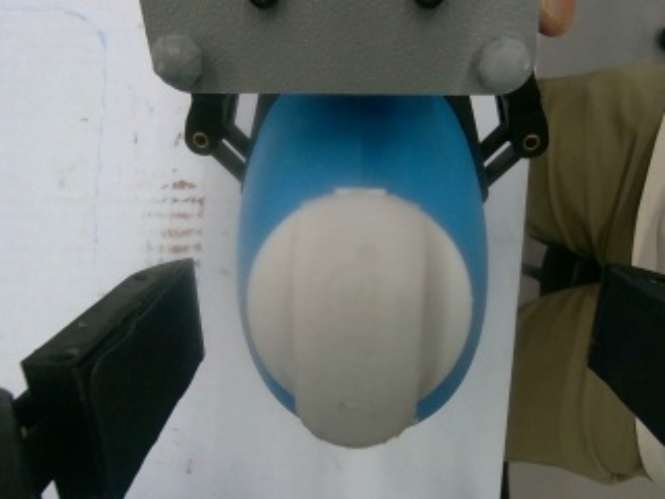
the point at [653, 142] depth value: 359 mm
real distance the point at [562, 329] to the point at [134, 161]: 390 mm
the point at [134, 161] range from camera: 322 mm
distant one of the point at [115, 109], the point at [562, 329]: the point at [562, 329]
